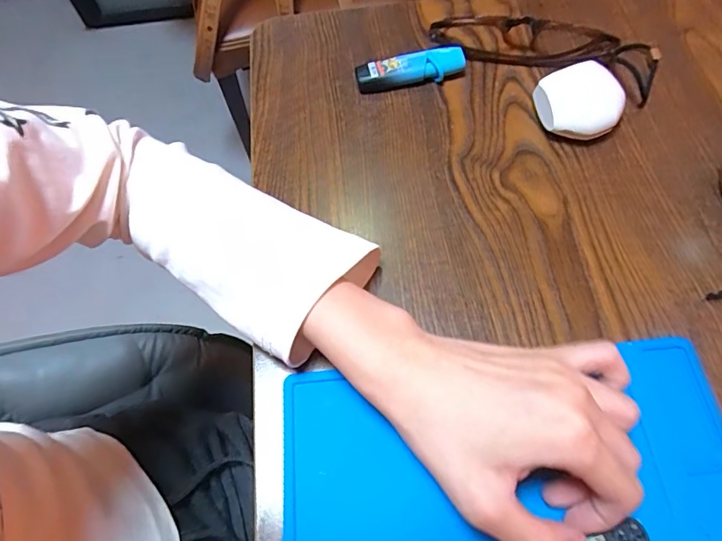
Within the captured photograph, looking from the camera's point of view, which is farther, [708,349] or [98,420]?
[98,420]

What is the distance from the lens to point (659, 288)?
287 millimetres

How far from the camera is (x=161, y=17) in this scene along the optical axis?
5.611ft

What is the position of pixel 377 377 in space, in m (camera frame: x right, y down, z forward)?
(0.008, 0.050, 0.223)

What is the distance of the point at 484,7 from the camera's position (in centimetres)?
41.7

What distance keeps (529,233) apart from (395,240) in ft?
0.283

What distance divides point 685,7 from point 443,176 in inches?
10.95

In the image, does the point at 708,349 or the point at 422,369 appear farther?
the point at 708,349

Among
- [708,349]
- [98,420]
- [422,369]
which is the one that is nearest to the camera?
[422,369]

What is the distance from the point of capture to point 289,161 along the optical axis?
13.68 inches

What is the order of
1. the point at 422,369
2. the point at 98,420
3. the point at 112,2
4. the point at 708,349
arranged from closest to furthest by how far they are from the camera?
the point at 422,369 → the point at 708,349 → the point at 98,420 → the point at 112,2

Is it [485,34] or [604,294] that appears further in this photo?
[485,34]

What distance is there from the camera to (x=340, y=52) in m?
0.401

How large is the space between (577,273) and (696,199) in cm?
10.2

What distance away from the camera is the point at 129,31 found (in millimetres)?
1808

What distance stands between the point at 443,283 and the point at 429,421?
0.103m

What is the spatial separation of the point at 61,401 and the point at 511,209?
0.461 m

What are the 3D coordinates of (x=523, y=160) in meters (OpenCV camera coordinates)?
(0.114, -0.078, 0.335)

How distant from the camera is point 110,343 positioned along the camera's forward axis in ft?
1.617

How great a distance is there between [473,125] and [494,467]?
0.801 ft

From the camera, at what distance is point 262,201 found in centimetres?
30.4

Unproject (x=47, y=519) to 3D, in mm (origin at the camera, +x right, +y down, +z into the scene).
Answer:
(-193, 154, 294)

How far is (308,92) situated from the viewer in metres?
0.382
